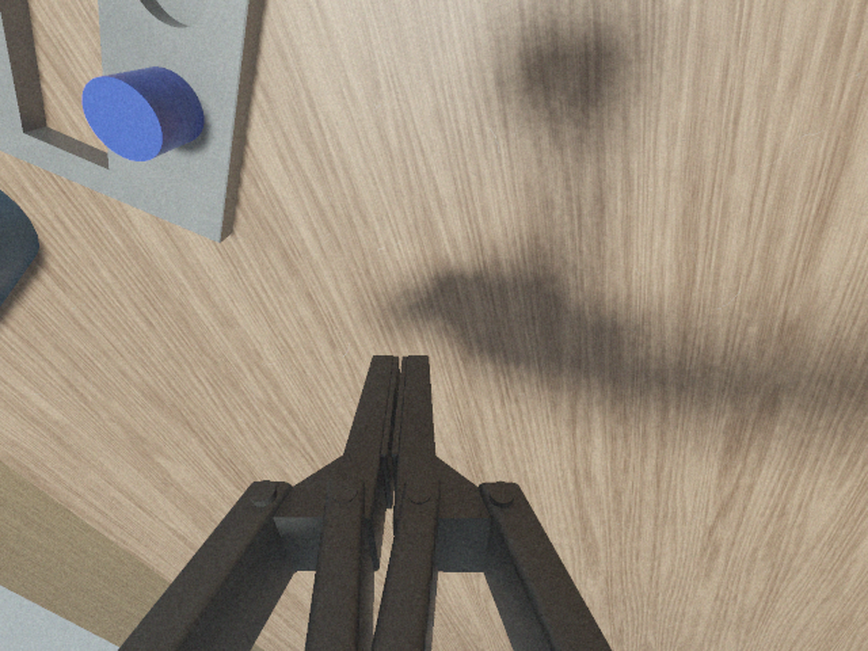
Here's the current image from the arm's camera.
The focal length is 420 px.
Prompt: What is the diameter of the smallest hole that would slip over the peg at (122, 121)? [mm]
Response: about 24mm

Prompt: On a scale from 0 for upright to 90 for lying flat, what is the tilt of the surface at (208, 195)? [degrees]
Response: about 90°

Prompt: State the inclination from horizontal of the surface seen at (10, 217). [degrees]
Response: about 90°

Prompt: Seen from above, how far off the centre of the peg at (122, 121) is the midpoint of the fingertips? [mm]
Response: about 109mm

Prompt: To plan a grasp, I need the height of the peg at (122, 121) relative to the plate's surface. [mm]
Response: about 24mm

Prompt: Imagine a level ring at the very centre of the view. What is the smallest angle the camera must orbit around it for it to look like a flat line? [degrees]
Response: about 52°

